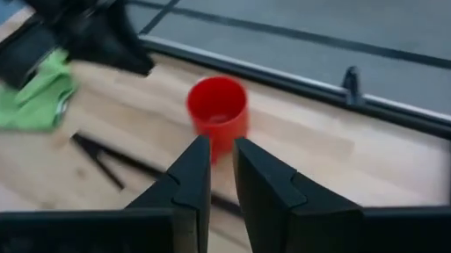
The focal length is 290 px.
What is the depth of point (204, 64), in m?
0.566
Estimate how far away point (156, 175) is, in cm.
43.9
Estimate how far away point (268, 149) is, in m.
0.435
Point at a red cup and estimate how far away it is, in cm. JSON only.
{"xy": [216, 98], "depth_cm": 45.3}
